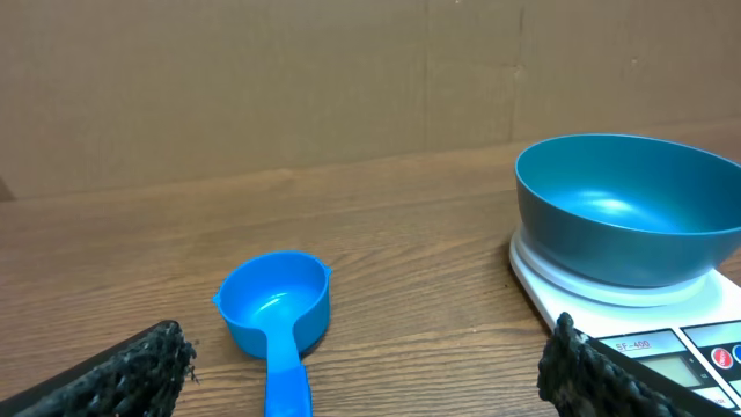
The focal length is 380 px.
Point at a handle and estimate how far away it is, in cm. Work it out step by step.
Pixel: (286, 389)
Edge pixels: (266, 390), (309, 390)
Span in the image = 309 - 266 = 43 px
Real span: about 2.5 cm
Depth = focal length * real span / span in the image = 380 * 2.5 / 43 = 22.1 cm
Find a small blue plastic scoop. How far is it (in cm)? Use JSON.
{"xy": [271, 299], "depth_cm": 33.1}
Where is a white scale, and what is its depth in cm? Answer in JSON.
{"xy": [669, 324], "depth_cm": 26.4}
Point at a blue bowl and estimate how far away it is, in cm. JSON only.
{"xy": [629, 198], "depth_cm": 35.3}
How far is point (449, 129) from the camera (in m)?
0.608
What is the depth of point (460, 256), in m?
0.382
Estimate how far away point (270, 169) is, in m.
0.603
